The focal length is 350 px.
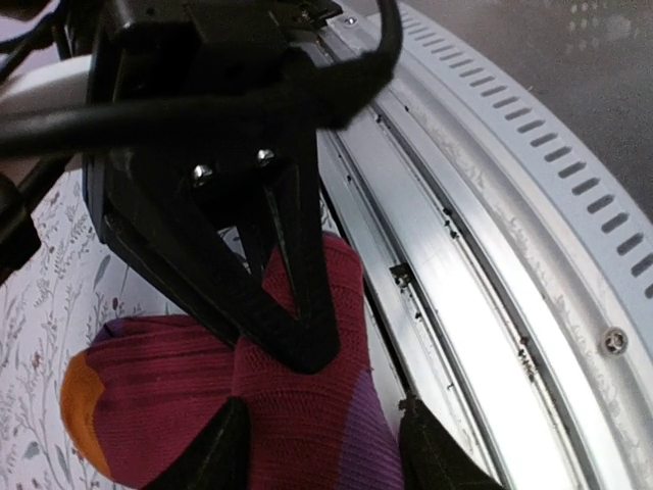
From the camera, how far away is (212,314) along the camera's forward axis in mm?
101

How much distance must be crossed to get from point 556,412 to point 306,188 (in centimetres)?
11.6

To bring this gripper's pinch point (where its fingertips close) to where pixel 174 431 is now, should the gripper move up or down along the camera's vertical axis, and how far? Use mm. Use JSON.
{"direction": "down", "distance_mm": 27}

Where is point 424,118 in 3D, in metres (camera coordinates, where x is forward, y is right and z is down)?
(0.172, 0.054, -0.064)

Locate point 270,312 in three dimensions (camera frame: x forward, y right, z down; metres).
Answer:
(0.089, -0.014, 0.019)

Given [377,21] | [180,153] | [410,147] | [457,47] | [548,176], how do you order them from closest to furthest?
[180,153], [548,176], [410,147], [457,47], [377,21]

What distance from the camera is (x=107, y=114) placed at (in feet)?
0.164

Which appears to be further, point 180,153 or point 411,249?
point 411,249

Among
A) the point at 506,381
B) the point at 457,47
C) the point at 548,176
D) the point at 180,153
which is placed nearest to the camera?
the point at 180,153

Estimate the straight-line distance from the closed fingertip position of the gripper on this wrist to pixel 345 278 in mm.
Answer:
45

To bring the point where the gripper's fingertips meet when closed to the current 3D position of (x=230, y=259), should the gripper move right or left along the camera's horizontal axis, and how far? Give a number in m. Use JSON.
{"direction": "left", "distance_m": 0.024}

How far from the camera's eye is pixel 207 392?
125mm

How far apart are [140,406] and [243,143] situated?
0.120m

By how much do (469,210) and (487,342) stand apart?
0.056 m

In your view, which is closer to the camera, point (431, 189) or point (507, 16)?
point (431, 189)

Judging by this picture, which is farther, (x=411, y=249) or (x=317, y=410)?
(x=411, y=249)

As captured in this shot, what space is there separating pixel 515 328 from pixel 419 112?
120mm

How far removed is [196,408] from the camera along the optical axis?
0.403 feet

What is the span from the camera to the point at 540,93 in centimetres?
15.6

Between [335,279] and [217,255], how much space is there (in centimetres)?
4.2

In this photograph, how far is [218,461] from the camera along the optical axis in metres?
0.060

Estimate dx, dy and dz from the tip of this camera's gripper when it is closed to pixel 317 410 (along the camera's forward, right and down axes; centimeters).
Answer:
(-0.9, -0.2, -0.7)

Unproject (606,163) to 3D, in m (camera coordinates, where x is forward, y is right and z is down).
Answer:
(0.125, 0.134, -0.036)

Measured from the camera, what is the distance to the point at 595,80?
0.148m

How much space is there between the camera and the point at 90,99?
74 millimetres

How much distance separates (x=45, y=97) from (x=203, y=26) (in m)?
0.047

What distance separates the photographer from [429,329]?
12.5 cm
